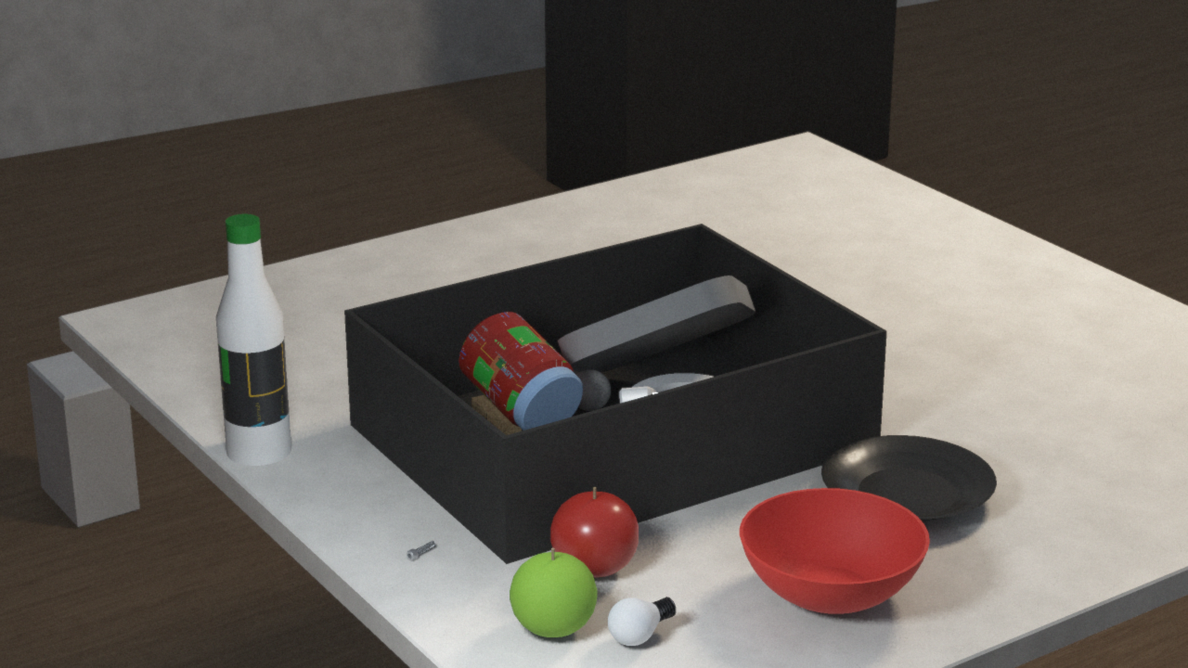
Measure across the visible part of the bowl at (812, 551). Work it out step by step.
Physical size: about 14.9 cm
Endpoints: (744, 551), (926, 551)
Size in pixels = 926 - 744 = 182 px
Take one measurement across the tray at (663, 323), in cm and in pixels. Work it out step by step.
Physical size: about 18.1 cm
Endpoints: (566, 360), (748, 291)
Size in pixels = sqrt((748 - 566)^2 + (360 - 291)^2) = 195 px
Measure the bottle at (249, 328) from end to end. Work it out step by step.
Physical size: about 23.7 cm
Endpoints: (242, 214), (259, 465)
Size in pixels = sqrt((259 - 242)^2 + (465 - 214)^2) = 252 px
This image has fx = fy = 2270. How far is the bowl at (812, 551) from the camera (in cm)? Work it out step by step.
Depth = focal length * physical size / size in pixels = 2270 * 14.9 / 182 = 185.8 cm
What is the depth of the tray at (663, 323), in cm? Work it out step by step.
Depth = focal length * physical size / size in pixels = 2270 * 18.1 / 195 = 210.7 cm
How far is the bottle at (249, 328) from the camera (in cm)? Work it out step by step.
Depth = focal length * physical size / size in pixels = 2270 * 23.7 / 252 = 213.5 cm
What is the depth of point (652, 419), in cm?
195.3
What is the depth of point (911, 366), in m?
2.271
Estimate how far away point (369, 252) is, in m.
2.532
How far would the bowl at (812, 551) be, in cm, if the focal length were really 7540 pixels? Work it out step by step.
Depth = focal length * physical size / size in pixels = 7540 * 14.9 / 182 = 617.3 cm
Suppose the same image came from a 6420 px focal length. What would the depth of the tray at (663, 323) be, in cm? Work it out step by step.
Depth = focal length * physical size / size in pixels = 6420 * 18.1 / 195 = 595.9 cm
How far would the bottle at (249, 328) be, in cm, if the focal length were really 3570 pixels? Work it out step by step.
Depth = focal length * physical size / size in pixels = 3570 * 23.7 / 252 = 335.8 cm
